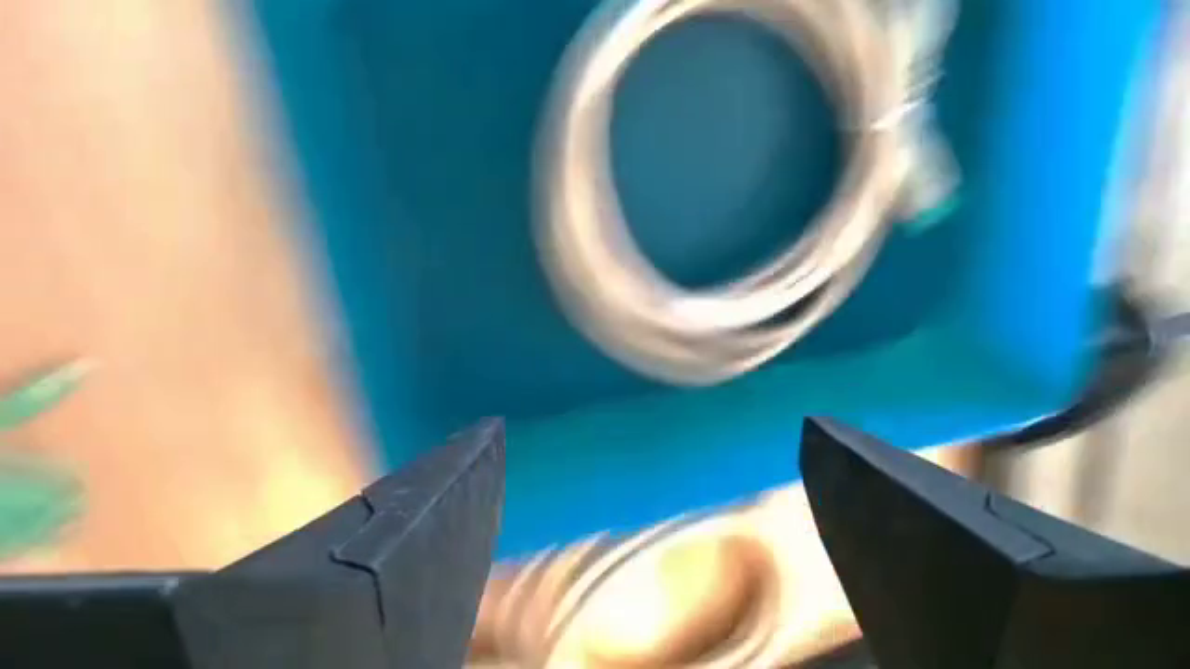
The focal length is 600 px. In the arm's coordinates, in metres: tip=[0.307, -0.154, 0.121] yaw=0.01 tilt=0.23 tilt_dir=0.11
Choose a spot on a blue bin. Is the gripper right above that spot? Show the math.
Blue bin: at (943, 359)
Going straight down, the gripper lands at: (557, 275)
Offset right in the image ~ 0.164 m
Offset up in the image ~ -0.041 m
Image right, in the arm's axes = (cos(yaw), sin(yaw)) = (cos(0.01), sin(0.01)) = (1.000, 0.010)
Image up, in the arm's axes = (-sin(yaw), cos(yaw)) = (-0.010, 1.000)
Move = offset right * image right + offset up * image up = 0.164 * (1.000, 0.010) + (-0.041) * (-0.010, 1.000) = (0.164, -0.039) m
New position = tip + move = (0.307, -0.154) + (0.164, -0.039) = (0.471, -0.193) m
Distance to move = sqrt(0.164**2 + (-0.039)**2) = 0.169 m
Lined up (within 0.02 m)? 0.169 >= 0.02, so no
